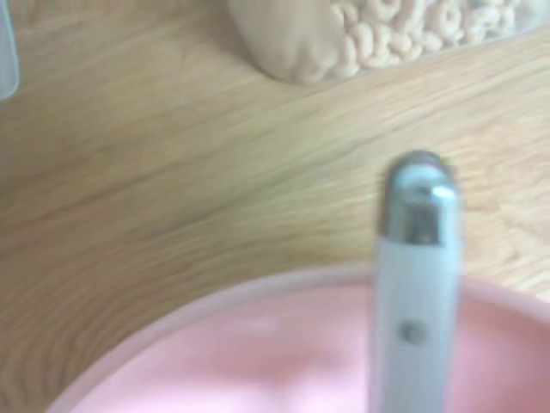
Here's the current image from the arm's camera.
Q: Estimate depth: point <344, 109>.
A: About 7.7 inches
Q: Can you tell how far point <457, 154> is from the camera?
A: About 7.5 inches
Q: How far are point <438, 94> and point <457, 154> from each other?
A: About 1.0 inches
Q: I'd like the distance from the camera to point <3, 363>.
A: About 7.6 inches
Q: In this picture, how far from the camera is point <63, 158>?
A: About 8.0 inches
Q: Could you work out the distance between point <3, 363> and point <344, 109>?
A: About 6.3 inches
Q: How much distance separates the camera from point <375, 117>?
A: About 7.7 inches
